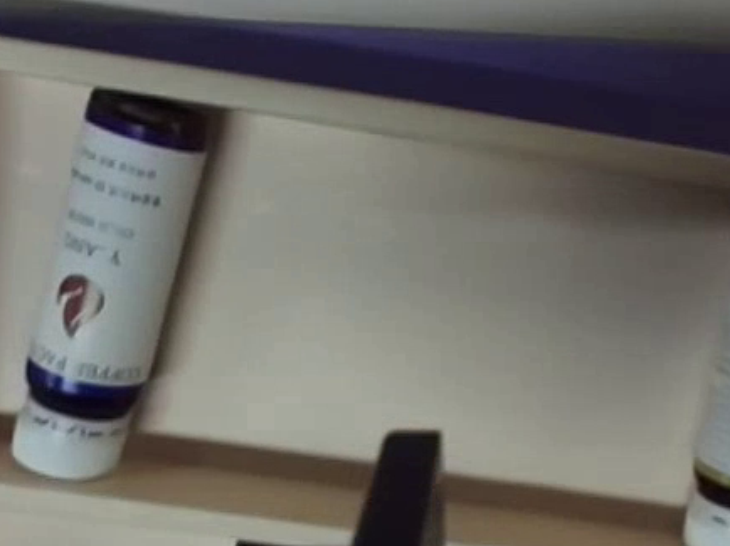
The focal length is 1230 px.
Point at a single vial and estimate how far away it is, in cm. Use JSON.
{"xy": [120, 251], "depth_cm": 24.2}
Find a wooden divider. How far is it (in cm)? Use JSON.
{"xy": [577, 538], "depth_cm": 26.9}
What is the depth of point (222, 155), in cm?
26.0
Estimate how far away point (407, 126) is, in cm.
23.9
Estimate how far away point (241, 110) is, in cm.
24.0
